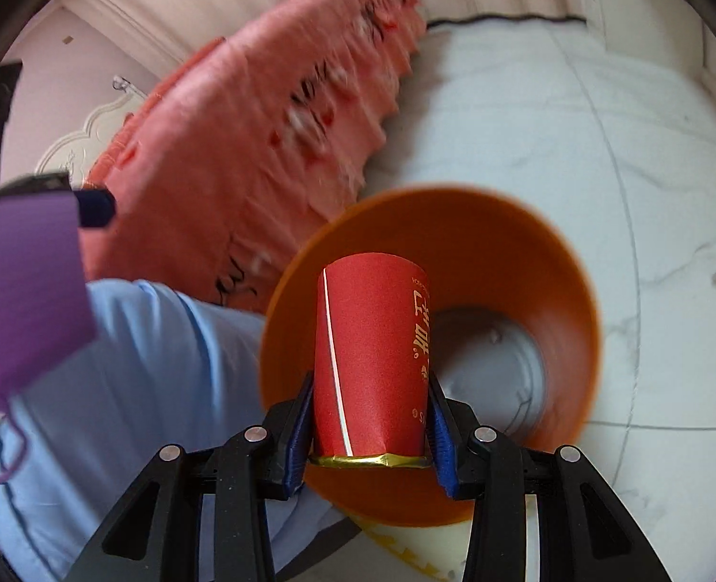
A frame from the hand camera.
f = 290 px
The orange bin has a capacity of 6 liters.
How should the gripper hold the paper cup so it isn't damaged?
Hold it with light, even pressure on both sides so the thin paper doesn't get crushed.
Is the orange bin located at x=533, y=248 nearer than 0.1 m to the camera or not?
nope
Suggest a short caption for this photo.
Gripper holding a red cup over an orange bin
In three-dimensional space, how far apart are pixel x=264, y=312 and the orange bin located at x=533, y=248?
0.434 m
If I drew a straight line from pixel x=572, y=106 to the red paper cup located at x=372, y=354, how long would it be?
0.943 m
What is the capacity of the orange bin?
6 liters
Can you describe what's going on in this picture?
A black gripper holds a red paper cup with gold writing above a round orange bin on a white marble-look floor, next to a bed with coral-pink covers.
